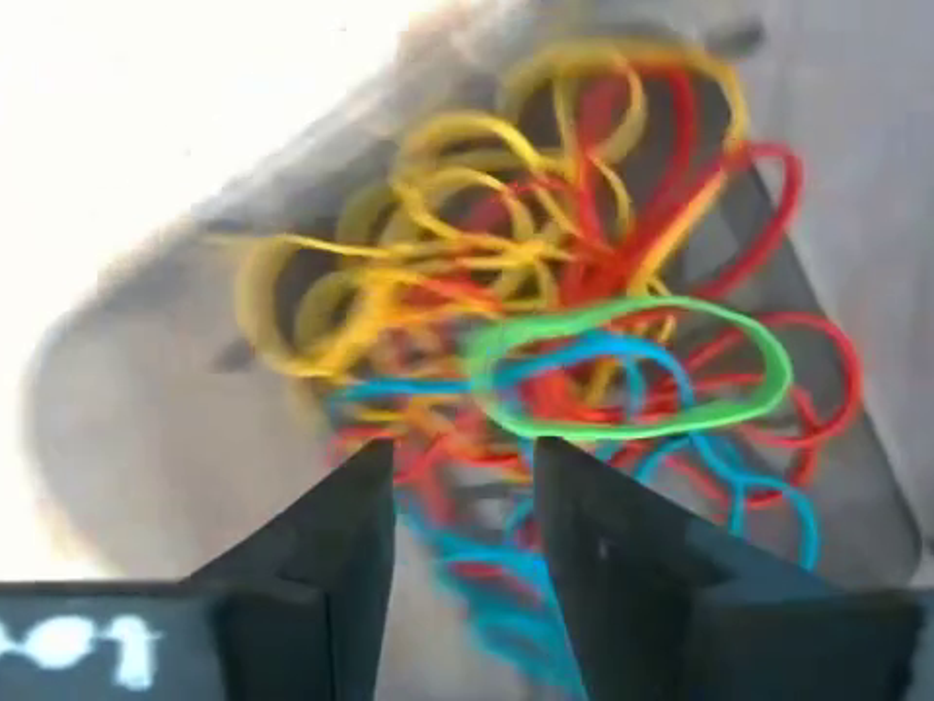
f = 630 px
how much left or right till im lined up with the brownish-grey bin at (127, 400)
1: right: 89 mm 2: left: 89 mm
2
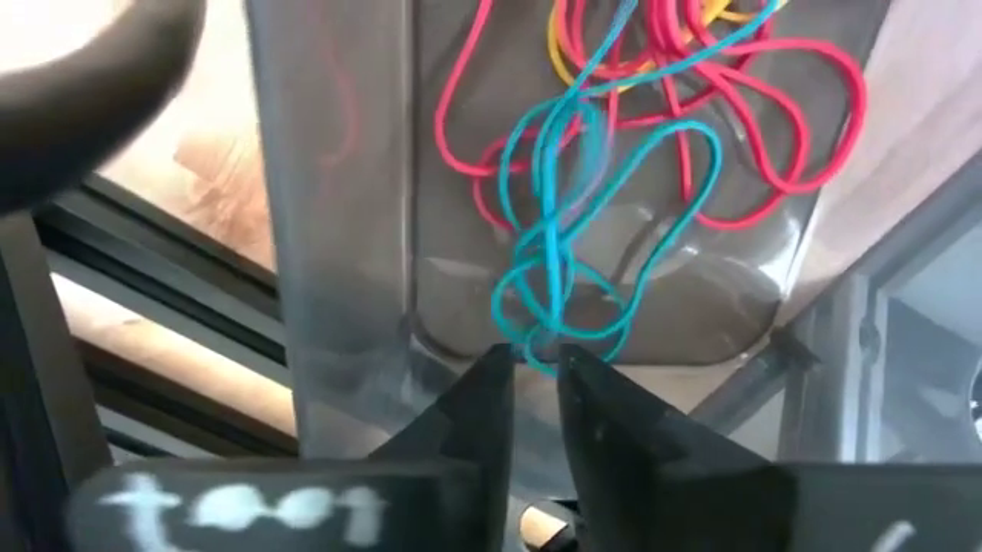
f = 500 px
how much left or right till im lined up with the bin at (614, 299)
1: left: 28 mm 2: right: 28 mm
2
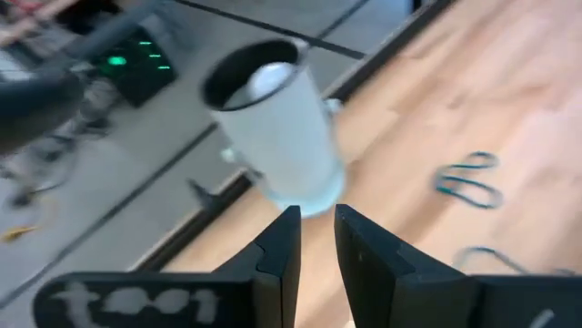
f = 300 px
how much left or right till im lined up with the white cup
1: right: 21 mm 2: left: 21 mm
2
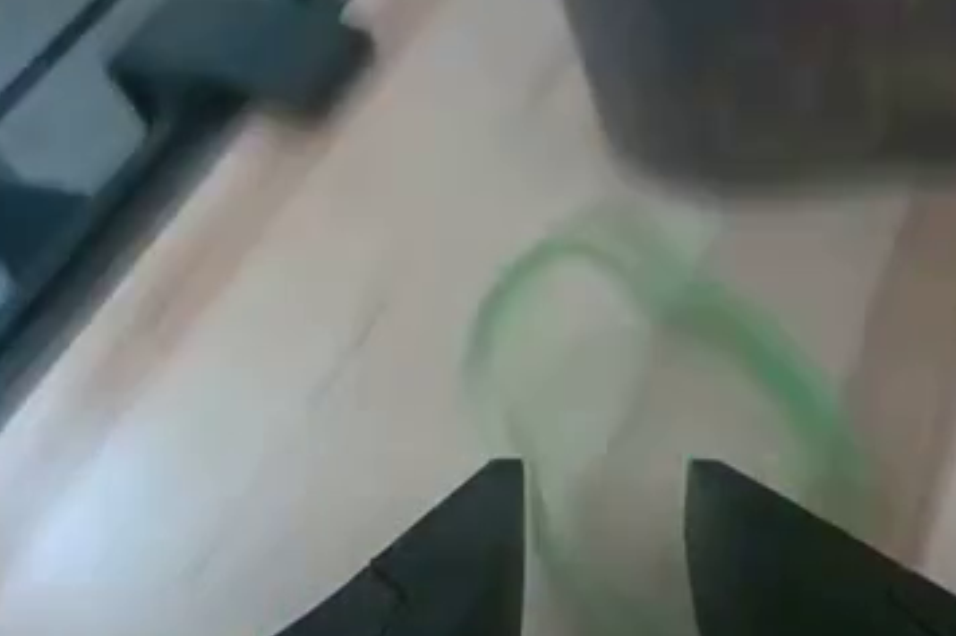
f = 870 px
how much left or right till im lined up with the bin at (951, 14)
1: right: 45 mm 2: left: 45 mm
1
